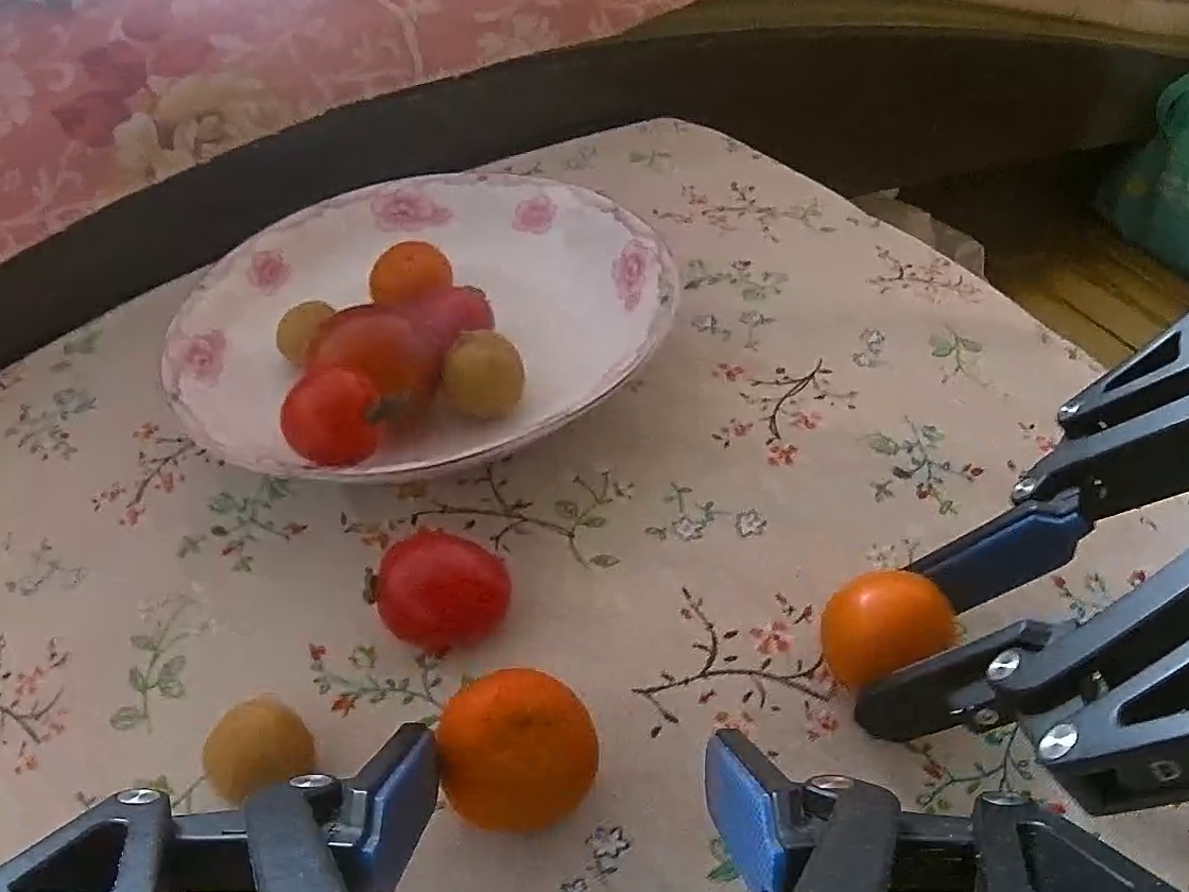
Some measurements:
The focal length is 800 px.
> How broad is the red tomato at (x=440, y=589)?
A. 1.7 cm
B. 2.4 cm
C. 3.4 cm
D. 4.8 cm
C. 3.4 cm
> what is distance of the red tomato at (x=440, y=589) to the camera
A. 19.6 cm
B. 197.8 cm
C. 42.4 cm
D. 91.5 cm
A. 19.6 cm
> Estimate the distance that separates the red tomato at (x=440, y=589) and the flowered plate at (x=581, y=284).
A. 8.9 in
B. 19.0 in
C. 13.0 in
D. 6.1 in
D. 6.1 in
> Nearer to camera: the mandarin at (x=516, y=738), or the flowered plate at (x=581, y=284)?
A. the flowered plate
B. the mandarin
B. the mandarin
